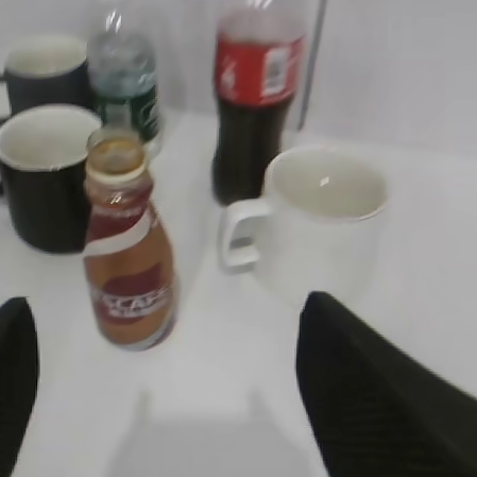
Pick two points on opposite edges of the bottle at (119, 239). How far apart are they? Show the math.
True size: about 4.0 cm
Endpoints: (86, 245), (165, 232)
Size in the image = sqrt((165 - 86)^2 + (245 - 232)^2) = 80 px
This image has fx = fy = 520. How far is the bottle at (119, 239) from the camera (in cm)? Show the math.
Depth = focal length * true size / size in the image = 520 * 4.0 / 80 = 26.0 cm
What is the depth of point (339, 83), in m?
0.46
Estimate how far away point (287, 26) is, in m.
0.32
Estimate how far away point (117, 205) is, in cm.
23.4
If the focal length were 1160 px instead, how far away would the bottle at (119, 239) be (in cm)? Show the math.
Depth = focal length * true size / size in the image = 1160 * 4.0 / 80 = 58.0 cm
